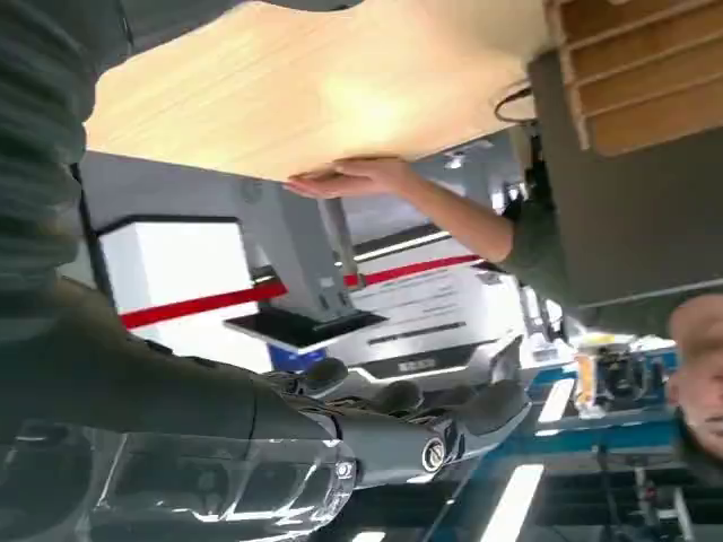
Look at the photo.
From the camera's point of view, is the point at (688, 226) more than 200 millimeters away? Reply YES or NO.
YES
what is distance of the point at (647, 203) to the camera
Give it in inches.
13.4 inches
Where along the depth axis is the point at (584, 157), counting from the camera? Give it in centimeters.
36.5 centimeters
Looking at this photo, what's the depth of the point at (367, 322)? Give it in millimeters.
1670 millimeters
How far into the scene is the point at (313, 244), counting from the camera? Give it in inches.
63.1 inches
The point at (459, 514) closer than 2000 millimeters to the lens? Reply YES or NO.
NO
